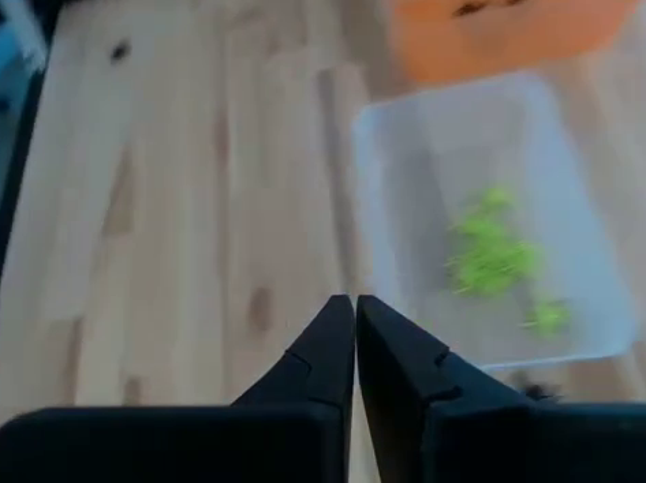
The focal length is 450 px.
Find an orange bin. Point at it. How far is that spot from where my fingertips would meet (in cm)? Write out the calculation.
Where the fingertips would meet: pixel (359, 313), depth ~ 10.9 cm
Orange bin: pixel (469, 34), depth ~ 33.9 cm
Forward = object depth - fingertip depth = 33.9 - 10.9 = 23.0 cm
Right of the fingertips ~ 10.7 cm
Down from the fingertips ~ -17.4 cm
Total distance = sqrt(forward**2 + right**2 + down**2) = sqrt(23.0**2 + 10.7**2 + (-17.4)**2) = 30.8 cm
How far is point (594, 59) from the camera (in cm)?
36.1
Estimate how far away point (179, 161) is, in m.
0.42
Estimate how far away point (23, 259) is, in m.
0.41
